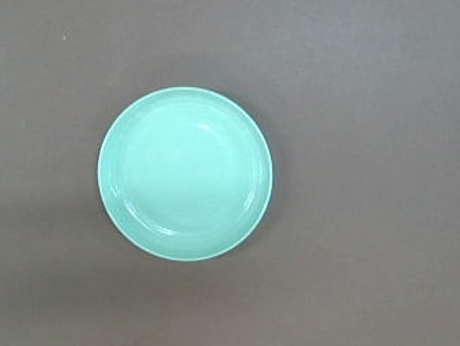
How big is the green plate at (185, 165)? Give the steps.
Real size ≈ 19.7 cm
Edge pixels: (185, 87), (185, 260)
Apparent size = 260 - 87 = 173 px
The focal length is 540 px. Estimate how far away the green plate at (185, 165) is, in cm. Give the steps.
Distance = focal length · real size / apparent size = 540 · 19.7 / 173 = 61.5 cm
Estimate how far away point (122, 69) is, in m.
0.610
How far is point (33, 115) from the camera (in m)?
0.621
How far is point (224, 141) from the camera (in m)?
0.618
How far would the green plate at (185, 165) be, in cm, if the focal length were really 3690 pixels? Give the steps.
Distance = focal length · real size / apparent size = 3690 · 19.7 / 173 = 420.2 cm
